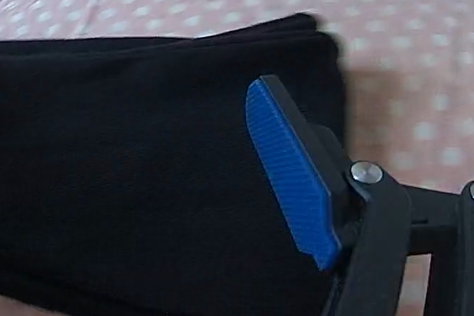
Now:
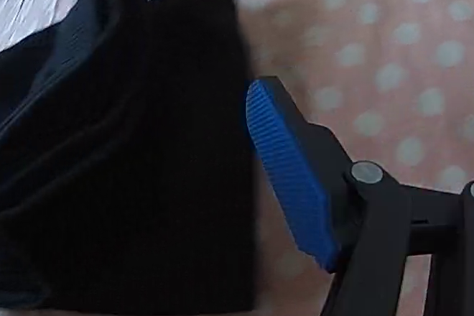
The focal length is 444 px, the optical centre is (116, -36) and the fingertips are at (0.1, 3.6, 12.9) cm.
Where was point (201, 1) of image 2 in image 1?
[322, 42]
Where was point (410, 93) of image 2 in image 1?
[464, 173]
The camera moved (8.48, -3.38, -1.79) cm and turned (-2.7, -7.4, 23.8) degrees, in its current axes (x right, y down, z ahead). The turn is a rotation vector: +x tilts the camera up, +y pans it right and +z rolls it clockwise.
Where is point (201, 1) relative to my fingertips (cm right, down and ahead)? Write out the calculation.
Match in image 1: (322, 42)
Lens distortion: too large to triangulate
Estimated depth ≈ 19.0 cm
Right of the camera = (x − centre x) × depth / focal length = (201 − 116) × 19.0 / 444 = 3.6 cm
Down from the camera = (y − centre y) × depth / focal length = (1 − (-36)) × 19.0 / 444 = 1.6 cm
Offset = (right, down, depth) − fingertips = (3.6, 1.6, 19.0) − (0.1, 3.6, 12.9) = (3.5, -2.0, 6.1) cm
If I closed now, would that point be between the fingertips? no
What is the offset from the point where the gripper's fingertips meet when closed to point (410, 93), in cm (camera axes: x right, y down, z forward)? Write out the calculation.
Match in image 1: (464, 173)
Lens distortion: too large to triangulate
Estimated depth ≈ 12.9 cm
Right of the camera ≈ 10.6 cm
Down from the camera ≈ 4.6 cm
Offset = (right, down, depth) − fingertips = (10.6, 4.6, 12.9) − (0.1, 3.6, 12.9) = (10.5, 1.0, 0.0) cm
If I closed now, would that point be between the fingertips? no
